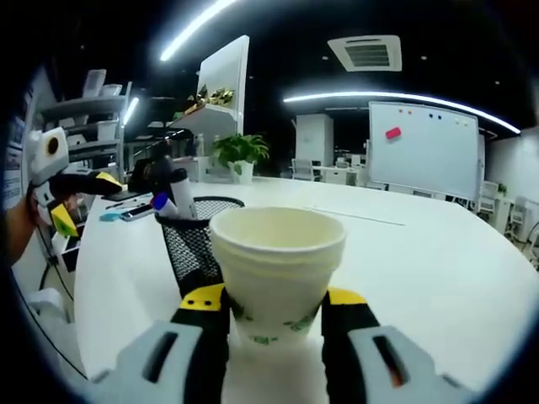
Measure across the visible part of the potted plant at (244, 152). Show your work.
True size ≈ 28.0 cm
Endpoints: (226, 167), (262, 138)
Size in the image = √((262 − 226)² + (167 − 138)²) = 46 px
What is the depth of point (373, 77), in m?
2.499
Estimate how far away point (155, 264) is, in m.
0.204
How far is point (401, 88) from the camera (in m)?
2.485
